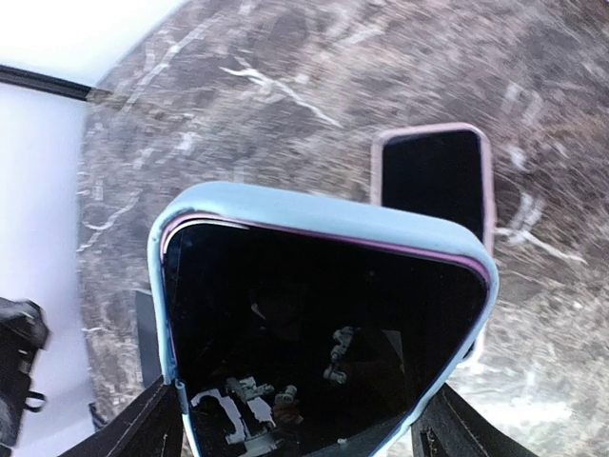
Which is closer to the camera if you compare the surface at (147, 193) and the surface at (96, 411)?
The surface at (147, 193)
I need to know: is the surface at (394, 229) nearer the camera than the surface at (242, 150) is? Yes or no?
Yes
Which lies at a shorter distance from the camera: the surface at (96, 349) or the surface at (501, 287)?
The surface at (501, 287)
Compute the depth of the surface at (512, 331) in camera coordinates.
Approximately 16.6cm
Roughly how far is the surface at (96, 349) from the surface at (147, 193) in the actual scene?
Approximately 34.4cm
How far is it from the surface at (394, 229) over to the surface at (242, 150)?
Approximately 25.6cm
